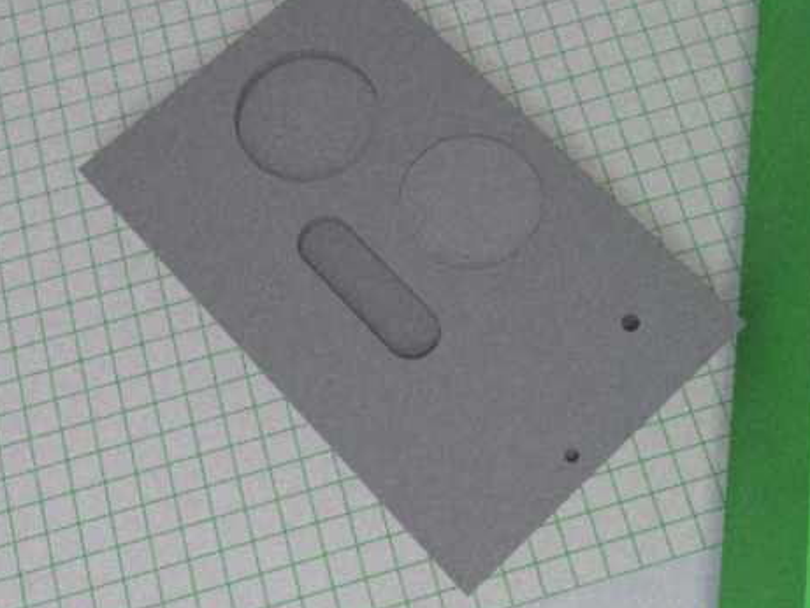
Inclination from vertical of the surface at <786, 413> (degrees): 0°
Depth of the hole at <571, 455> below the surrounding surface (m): 0.006 m
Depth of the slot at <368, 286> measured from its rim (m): 0.007 m
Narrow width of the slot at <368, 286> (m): 0.019 m
